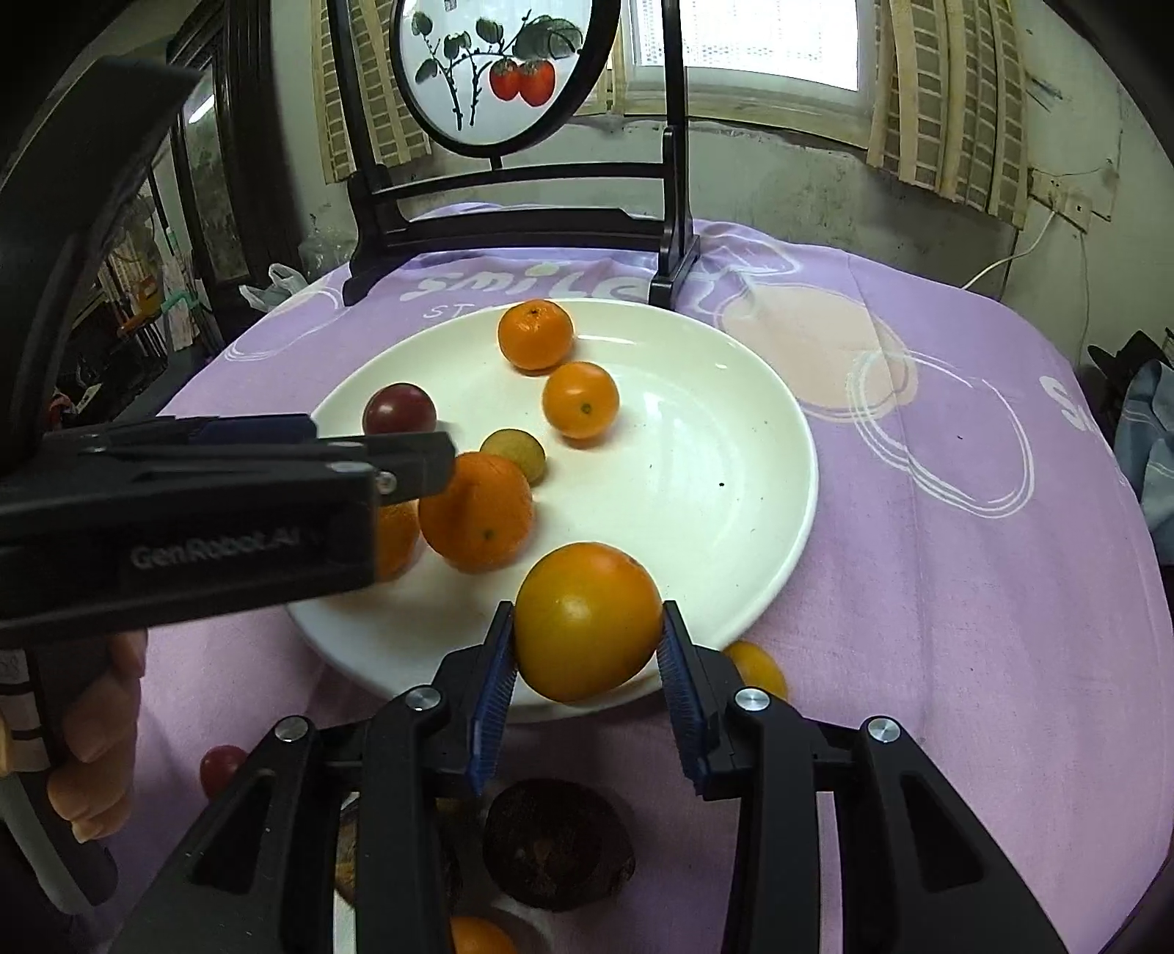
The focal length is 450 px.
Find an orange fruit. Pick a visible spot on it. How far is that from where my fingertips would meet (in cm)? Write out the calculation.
Where the fingertips would meet: pixel (593, 624), depth ≈ 12.9 cm
Orange fruit: pixel (483, 518), depth ≈ 15.7 cm
Ahead = object depth - fingertip depth = 15.7 - 12.9 = 2.8 cm
Right of the fingertips ≈ -3.9 cm
Down from the fingertips ≈ -3.0 cm
Distance = sqrt(ahead^2 + right^2 + down^2) = sqrt(2.8^2 + (-3.9)^2 + (-3.0)^2) = 5.7 cm
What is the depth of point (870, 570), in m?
0.17
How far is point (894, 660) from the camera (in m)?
0.14
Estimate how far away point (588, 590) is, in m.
0.10
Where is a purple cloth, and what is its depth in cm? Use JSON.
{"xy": [972, 591], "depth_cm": 15.1}
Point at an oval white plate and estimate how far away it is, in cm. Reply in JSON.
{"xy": [703, 478], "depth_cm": 20.4}
